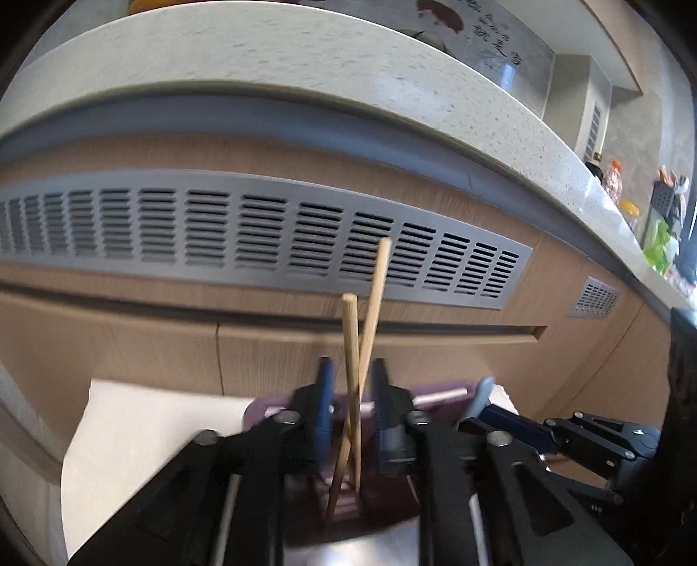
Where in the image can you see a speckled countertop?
[305,57]

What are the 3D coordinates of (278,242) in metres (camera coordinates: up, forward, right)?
(0.034, 0.171, -0.047)

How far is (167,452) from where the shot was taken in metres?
0.171

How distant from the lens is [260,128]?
5.02 inches

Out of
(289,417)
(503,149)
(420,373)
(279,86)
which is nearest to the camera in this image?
(289,417)

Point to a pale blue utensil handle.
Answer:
[482,394]

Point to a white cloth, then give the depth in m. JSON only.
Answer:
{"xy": [144, 431], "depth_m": 0.176}

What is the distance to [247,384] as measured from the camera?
24.3cm

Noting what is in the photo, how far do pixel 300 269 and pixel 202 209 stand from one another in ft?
0.263

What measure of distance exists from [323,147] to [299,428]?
14.6 centimetres

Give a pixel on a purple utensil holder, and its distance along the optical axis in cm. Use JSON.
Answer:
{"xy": [436, 394], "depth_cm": 18.9}

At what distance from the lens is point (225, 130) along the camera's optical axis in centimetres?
12.2

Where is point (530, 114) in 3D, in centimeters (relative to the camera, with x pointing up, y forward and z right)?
(12.8, 12.6, 12.9)

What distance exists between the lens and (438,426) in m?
0.069

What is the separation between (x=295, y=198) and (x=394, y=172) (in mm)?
66

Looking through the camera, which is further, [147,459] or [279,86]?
[147,459]

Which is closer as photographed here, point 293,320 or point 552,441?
point 552,441

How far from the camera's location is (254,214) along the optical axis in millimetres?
156

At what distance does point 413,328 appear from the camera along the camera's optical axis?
268 millimetres

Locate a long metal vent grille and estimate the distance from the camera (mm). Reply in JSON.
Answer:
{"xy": [262, 235], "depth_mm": 166}

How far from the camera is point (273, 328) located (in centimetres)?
22.3

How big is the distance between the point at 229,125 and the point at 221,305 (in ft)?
0.419
